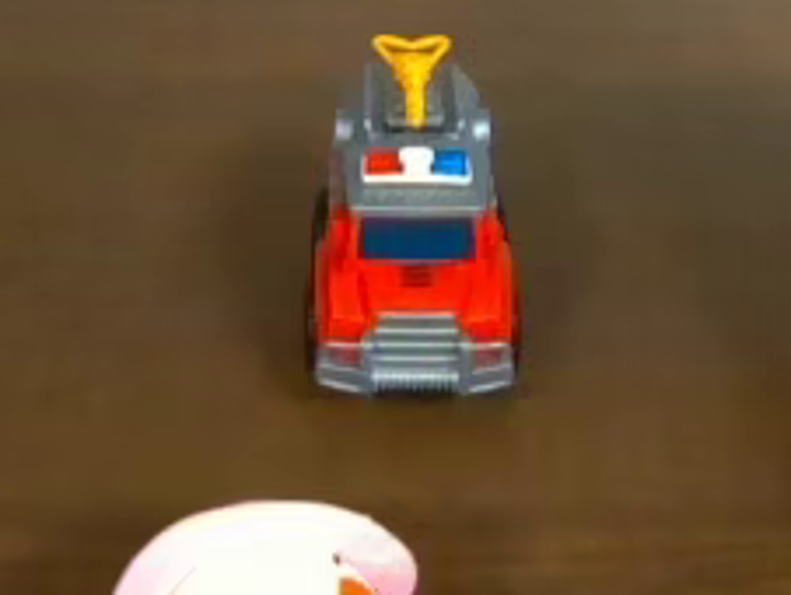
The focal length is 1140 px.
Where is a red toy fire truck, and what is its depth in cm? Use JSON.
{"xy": [414, 285], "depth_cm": 32.5}
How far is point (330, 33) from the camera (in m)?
0.540
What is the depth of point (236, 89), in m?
0.496
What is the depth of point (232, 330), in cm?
36.8
